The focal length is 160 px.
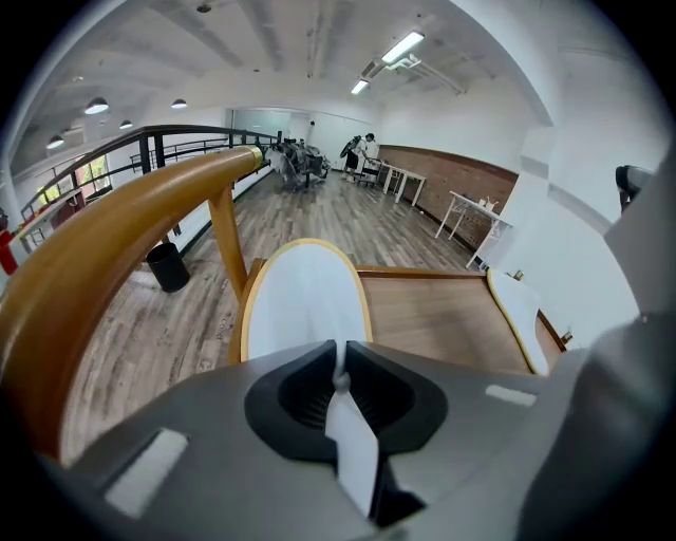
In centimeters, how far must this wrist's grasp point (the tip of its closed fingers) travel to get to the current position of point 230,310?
97.1

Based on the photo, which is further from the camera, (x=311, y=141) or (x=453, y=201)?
(x=311, y=141)

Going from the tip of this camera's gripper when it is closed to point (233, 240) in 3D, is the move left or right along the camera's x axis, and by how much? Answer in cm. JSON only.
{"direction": "left", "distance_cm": 10.7}

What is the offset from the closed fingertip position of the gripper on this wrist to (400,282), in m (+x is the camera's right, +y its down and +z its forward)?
(0.083, -0.028, 0.121)

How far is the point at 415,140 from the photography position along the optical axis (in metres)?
3.228

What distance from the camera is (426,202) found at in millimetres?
3282

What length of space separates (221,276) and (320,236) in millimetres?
994

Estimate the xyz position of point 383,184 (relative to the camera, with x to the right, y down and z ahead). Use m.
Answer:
(1.388, -2.606, 4.697)

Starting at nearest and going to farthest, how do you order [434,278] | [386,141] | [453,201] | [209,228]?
[434,278]
[209,228]
[453,201]
[386,141]

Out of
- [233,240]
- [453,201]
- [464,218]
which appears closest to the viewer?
[233,240]

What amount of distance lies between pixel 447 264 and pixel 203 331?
91.66 inches

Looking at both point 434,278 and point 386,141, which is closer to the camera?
point 434,278

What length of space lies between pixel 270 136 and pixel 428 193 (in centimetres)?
431.1

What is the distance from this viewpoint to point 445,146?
2.454 m

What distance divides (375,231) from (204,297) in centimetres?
185.1

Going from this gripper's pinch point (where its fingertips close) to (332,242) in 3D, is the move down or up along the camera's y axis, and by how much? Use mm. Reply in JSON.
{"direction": "up", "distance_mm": 284}

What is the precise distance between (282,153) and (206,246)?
184.0 centimetres

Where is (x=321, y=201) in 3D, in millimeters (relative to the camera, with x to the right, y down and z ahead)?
(-314, -1065, 2519)

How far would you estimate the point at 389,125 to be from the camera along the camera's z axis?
4188 mm

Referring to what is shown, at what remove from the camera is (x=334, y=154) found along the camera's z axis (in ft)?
17.333

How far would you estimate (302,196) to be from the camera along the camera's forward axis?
257.4cm

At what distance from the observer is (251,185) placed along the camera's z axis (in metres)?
2.505

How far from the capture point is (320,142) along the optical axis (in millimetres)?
5047

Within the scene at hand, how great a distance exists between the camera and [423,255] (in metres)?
1.775

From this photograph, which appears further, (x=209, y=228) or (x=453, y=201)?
(x=453, y=201)

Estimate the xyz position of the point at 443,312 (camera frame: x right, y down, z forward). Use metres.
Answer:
(0.150, 0.069, 0.205)

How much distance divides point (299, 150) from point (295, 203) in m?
1.854
